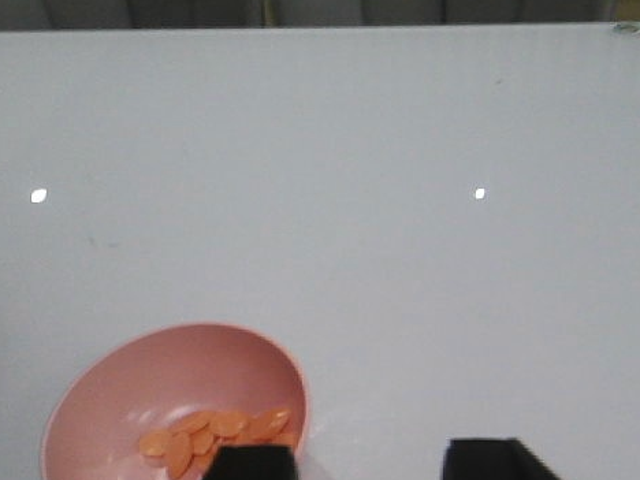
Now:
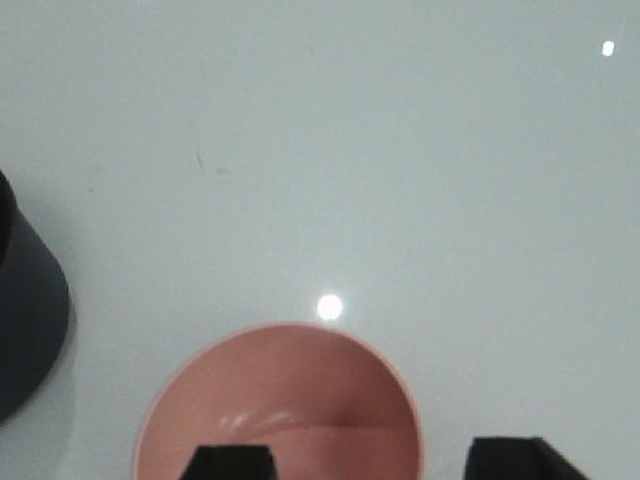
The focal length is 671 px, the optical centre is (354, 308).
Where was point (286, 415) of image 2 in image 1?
[189, 405]
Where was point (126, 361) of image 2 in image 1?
[33, 404]
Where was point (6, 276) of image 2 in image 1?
out of view
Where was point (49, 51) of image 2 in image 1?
out of view
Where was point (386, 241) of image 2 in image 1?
[267, 271]
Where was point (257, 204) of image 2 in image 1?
[148, 262]
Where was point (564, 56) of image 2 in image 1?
[396, 122]
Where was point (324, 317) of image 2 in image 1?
hidden
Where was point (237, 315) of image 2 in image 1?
hidden
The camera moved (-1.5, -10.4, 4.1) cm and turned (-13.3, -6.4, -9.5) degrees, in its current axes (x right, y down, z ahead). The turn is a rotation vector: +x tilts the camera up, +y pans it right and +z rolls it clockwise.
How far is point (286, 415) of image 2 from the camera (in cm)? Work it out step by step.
Match in image 1: (189, 405)
Lens distortion: small
Corrected for the turn = (189, 405) rotated by (13.3, 6.4, 9.5) degrees = (266, 227)
Parallax in y = 227 - 415 = -188 px
Pixels from centre = 227 - 308 = -81 px
Depth = (focal length * move down - pixels from centre * move ahead) / parallax = (671 * (-10.4) - (-81) * 4.1) / (-188) = (-6978.4 - (-332.1)) / (-188) = -6646.3 / (-188) = 35.4 cm
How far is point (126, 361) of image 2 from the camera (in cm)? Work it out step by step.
Match in image 1: (33, 404)
Lens distortion: small
Corrected for the turn = (33, 404) rotated by (13.3, 6.4, 9.5) degrees = (122, 201)
Parallax in y = 201 - 361 = -160 px
Pixels from centre = 201 - 308 = -107 px
Depth = (focal length * move down - pixels from centre * move ahead) / parallax = (671 * (-10.4) - (-107) * 4.1) / (-160) = (-6978.4 - (-438.7)) / (-160) = -6539.7 / (-160) = 40.9 cm
